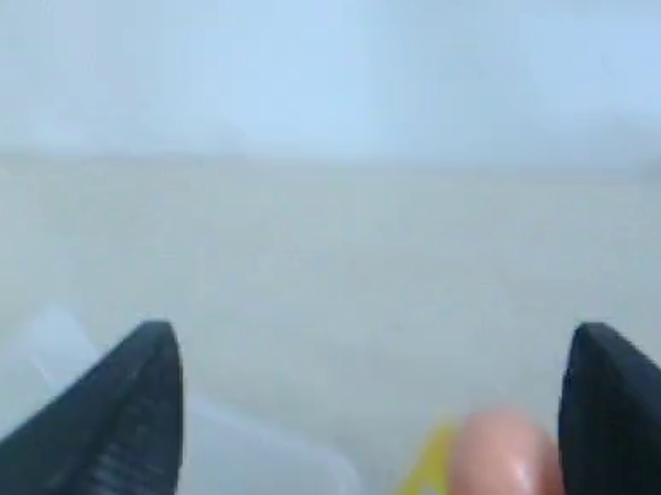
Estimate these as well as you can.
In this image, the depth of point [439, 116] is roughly 20.5 inches.
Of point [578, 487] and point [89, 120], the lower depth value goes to point [578, 487].
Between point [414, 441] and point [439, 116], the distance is 9.4 inches.
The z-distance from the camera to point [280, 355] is 16.8 inches.
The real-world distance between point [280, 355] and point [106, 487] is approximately 13.4 inches.
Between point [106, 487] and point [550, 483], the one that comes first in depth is point [106, 487].
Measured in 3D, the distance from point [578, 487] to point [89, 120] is 29.0 inches.
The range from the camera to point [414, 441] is 13.7 inches.
